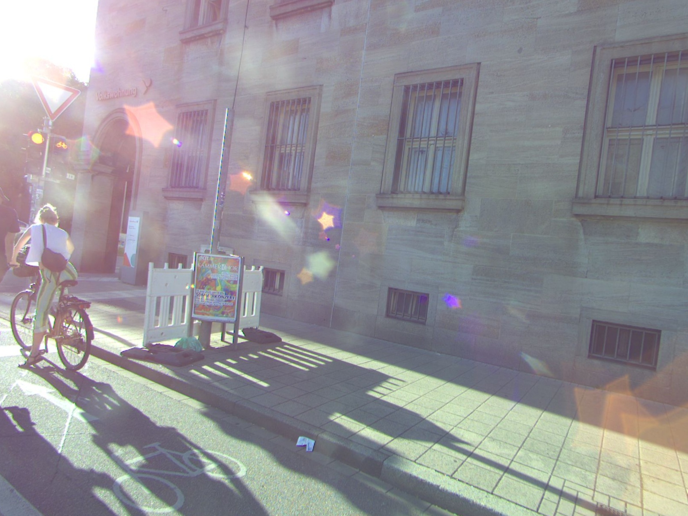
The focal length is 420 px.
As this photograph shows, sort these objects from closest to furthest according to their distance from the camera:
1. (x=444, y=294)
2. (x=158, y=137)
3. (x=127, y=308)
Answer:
(x=444, y=294) < (x=127, y=308) < (x=158, y=137)

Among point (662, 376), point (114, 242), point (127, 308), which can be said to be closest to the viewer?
point (662, 376)

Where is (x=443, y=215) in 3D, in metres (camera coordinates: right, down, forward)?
(1.72, -0.70, 7.23)

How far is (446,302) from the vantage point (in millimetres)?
7055

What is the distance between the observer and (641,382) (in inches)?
213

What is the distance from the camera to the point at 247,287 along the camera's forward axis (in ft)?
22.3

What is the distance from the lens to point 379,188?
7.99 metres

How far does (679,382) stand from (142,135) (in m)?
13.5

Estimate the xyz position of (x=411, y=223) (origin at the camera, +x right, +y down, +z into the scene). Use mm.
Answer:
(1214, -599, 7587)

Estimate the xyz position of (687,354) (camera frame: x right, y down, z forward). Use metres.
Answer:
(4.43, 1.19, 5.19)

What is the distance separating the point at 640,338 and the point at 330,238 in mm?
5465

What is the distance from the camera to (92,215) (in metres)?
14.3

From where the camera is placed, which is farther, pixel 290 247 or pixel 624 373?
pixel 290 247

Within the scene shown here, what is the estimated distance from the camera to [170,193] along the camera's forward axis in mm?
11481

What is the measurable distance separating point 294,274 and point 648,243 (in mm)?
6254

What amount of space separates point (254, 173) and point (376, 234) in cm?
363

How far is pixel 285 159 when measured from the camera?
9.41 metres

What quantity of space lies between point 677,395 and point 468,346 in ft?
9.18

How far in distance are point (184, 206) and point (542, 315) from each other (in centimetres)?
902

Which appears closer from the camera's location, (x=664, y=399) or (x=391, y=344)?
(x=664, y=399)

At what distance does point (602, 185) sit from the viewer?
6037 millimetres

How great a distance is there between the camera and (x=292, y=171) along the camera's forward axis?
31.7ft
